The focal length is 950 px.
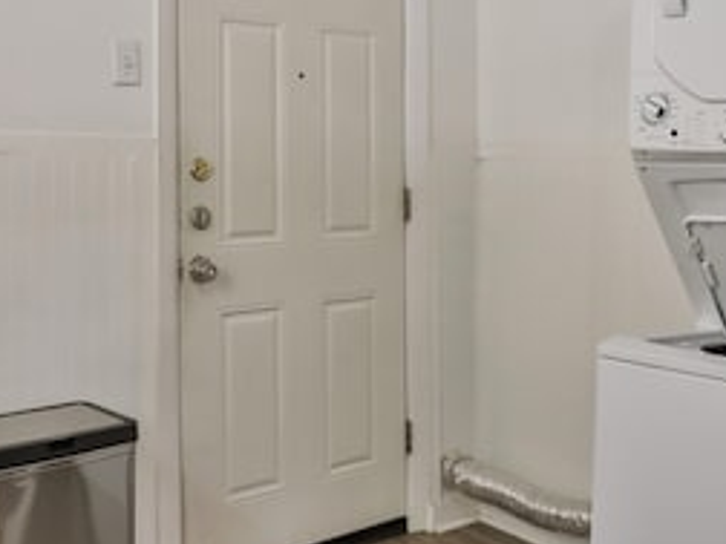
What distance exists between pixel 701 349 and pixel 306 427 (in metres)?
1.33

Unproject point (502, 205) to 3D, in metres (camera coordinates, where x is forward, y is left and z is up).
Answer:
(3.14, -0.45, 0.22)

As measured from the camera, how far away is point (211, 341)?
106 inches

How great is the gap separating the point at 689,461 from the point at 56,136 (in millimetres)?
1564

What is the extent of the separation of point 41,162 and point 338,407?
1.23m

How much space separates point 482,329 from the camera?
10.7 ft

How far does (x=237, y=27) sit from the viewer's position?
8.66 feet

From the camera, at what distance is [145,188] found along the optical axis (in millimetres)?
2432

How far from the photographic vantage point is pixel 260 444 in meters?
2.81

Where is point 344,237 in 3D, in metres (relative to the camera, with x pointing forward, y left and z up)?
(2.95, 0.06, 0.11)

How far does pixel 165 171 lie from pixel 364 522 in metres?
1.32

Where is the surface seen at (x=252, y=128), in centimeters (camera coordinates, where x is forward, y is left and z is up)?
(270, 32, 42)

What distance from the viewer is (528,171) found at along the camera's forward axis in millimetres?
3052

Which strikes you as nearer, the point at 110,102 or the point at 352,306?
the point at 110,102

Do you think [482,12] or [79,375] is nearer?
[79,375]

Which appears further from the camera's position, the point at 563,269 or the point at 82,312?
the point at 563,269

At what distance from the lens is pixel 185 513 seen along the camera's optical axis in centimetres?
265

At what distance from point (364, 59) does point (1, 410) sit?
1487mm

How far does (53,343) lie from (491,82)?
1.67 meters

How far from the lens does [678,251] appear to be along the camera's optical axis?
6.74 ft

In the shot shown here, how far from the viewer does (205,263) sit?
264 cm
